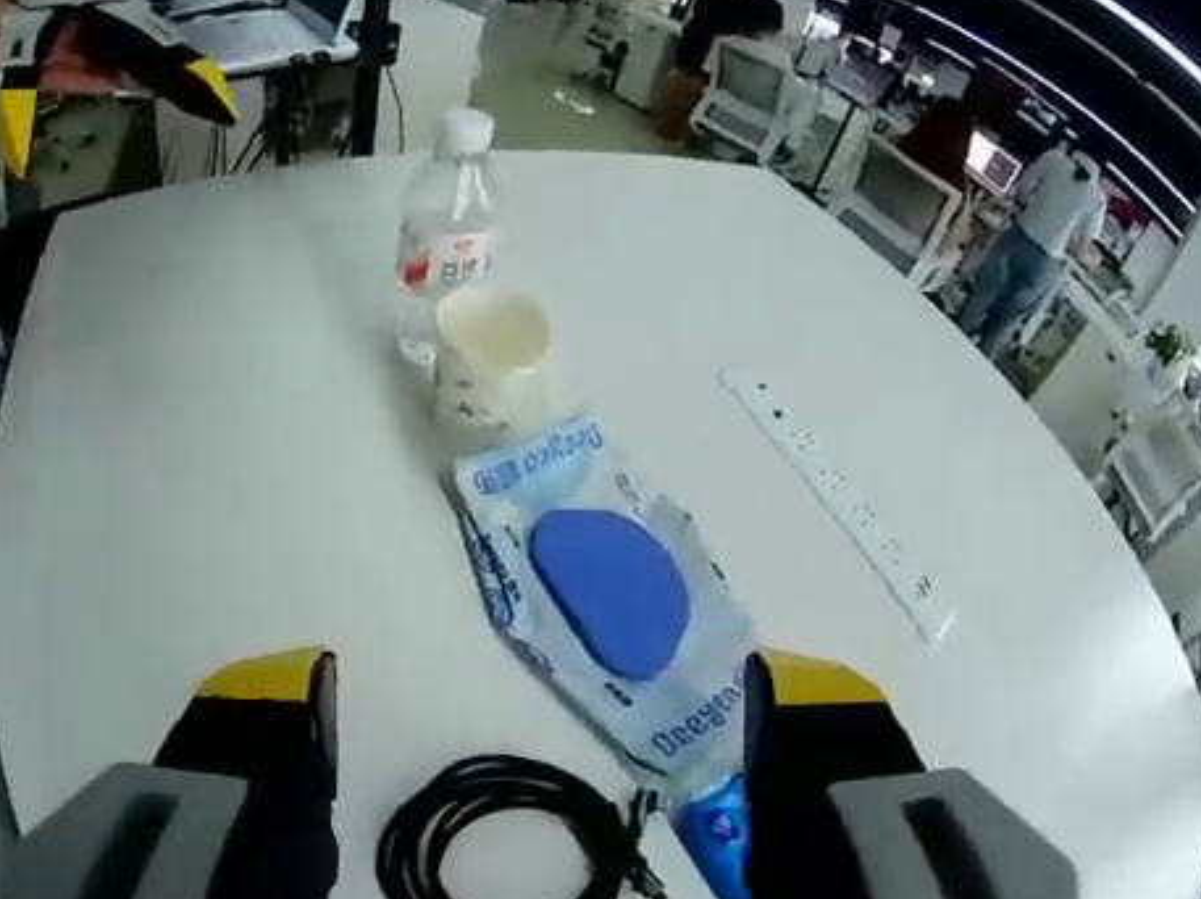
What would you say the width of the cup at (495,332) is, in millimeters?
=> 63mm
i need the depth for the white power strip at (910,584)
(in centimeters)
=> 34.4cm
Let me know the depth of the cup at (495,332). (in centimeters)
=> 31.2cm
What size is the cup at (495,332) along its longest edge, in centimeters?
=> 9.4cm
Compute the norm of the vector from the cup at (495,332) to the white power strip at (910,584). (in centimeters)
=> 36.7cm
